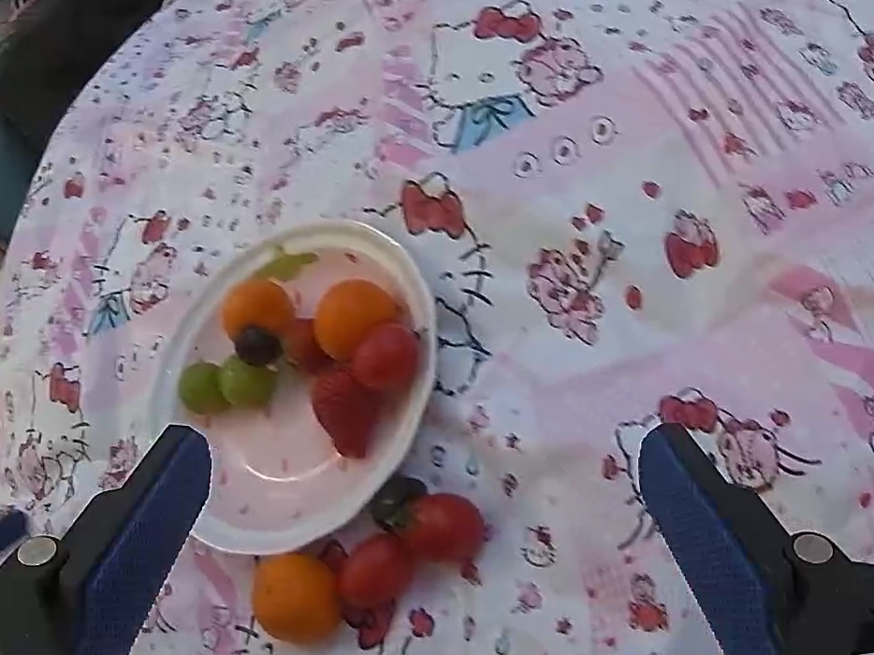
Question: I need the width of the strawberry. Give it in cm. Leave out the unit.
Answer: 4.0

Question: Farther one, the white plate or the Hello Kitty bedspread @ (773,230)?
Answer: white plate

